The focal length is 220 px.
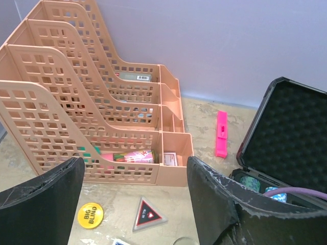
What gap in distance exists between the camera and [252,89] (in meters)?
0.670

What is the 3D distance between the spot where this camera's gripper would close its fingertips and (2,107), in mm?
249

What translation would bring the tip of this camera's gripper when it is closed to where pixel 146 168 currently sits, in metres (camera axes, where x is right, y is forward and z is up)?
(-0.014, 0.279, -0.062)

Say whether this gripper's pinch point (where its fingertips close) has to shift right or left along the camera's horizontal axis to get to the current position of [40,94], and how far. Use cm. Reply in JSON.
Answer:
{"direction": "left", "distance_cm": 14.1}

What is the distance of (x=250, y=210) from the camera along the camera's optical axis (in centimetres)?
6.5

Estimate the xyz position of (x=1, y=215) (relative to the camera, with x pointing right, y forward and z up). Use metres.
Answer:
(-0.046, 0.058, -0.027)

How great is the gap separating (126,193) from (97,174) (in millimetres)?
76

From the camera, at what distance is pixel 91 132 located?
1.519ft

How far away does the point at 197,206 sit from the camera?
0.120 m

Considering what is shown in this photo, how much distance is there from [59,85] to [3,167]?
0.262 m

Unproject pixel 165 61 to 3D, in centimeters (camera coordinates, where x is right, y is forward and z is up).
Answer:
(0.4, 62.7, 17.3)

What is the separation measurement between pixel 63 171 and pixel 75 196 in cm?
2.6

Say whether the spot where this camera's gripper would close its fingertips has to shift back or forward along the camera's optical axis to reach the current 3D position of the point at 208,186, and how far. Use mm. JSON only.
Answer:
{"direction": "back", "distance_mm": 46}

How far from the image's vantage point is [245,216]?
0.214 ft

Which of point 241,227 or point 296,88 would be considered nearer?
point 241,227

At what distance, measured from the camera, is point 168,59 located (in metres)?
0.620

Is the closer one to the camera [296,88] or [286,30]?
[296,88]

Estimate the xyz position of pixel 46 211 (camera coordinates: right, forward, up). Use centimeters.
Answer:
(-4.9, 8.7, -3.7)

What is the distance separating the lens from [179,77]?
0.663 m

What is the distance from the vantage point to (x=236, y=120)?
65.2cm

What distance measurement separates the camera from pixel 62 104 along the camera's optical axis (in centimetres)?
39.6

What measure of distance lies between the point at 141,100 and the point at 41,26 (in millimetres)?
310

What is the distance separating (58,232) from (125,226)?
1.158 ft

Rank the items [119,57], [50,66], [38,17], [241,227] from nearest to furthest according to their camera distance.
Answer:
[241,227]
[50,66]
[38,17]
[119,57]

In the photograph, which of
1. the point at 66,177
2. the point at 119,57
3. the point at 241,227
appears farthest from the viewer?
the point at 119,57

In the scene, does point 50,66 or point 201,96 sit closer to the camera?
point 50,66

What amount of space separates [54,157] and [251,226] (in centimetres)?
39.6
